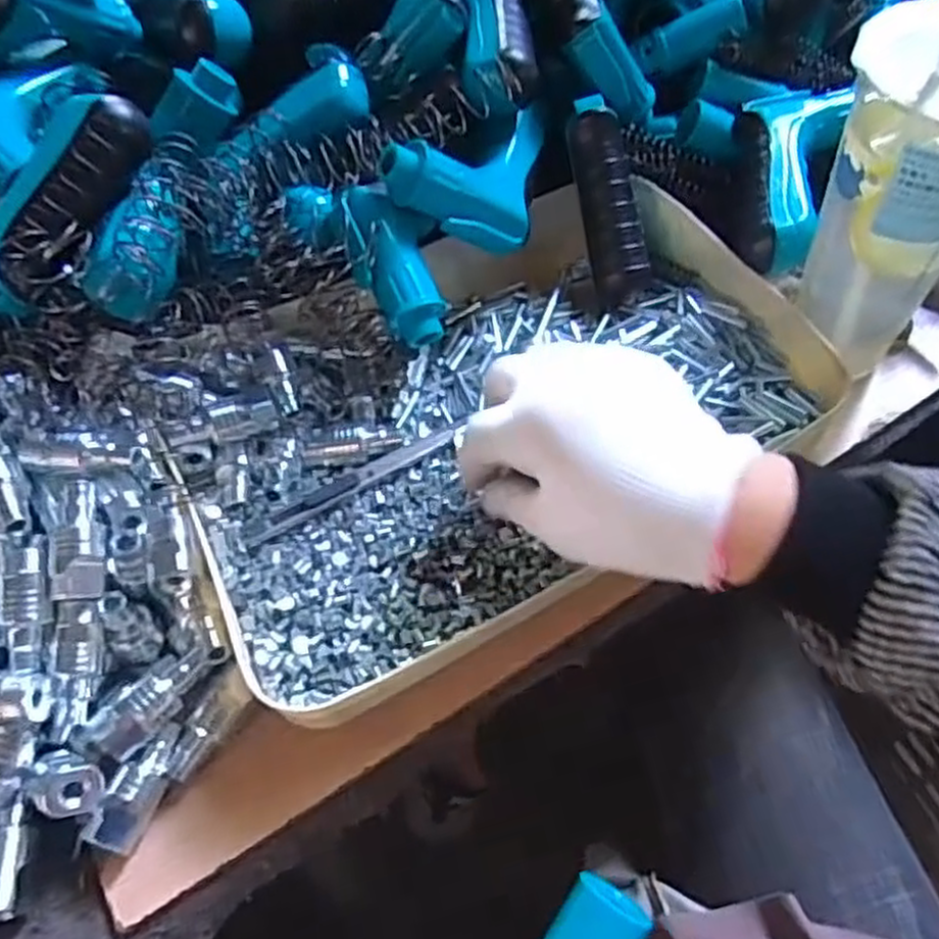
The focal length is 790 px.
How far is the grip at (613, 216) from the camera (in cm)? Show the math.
Edge pixels: (589, 97), (626, 301)
Physical span ≈ 12.4 cm
Span in the image = √((626 − 589)² + (301 − 97)²) = 207 px
Distance = focal length × physical span ÷ span in the image = 790 × 12.4 ÷ 207 = 47.3 cm
